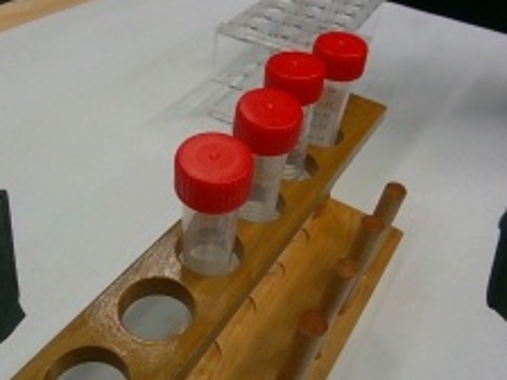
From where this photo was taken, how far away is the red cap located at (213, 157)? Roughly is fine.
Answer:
13 cm.
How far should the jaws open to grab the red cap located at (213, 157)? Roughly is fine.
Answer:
2 cm wide.
